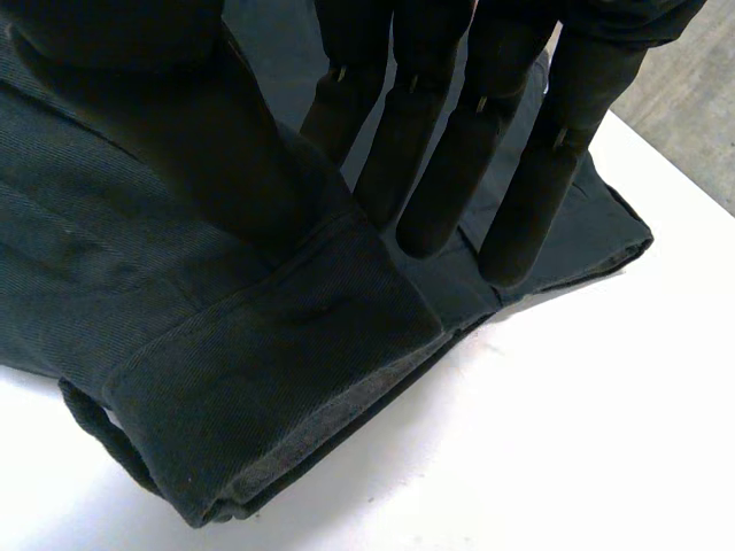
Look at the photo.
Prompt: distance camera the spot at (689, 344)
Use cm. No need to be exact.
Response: About 29 cm.

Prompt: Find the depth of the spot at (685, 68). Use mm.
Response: About 563 mm.

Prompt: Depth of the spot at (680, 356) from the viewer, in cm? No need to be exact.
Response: About 27 cm.

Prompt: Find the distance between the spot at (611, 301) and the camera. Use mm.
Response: About 278 mm.

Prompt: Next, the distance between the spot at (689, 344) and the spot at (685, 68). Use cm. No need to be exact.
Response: About 46 cm.

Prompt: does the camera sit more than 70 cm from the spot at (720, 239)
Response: No.

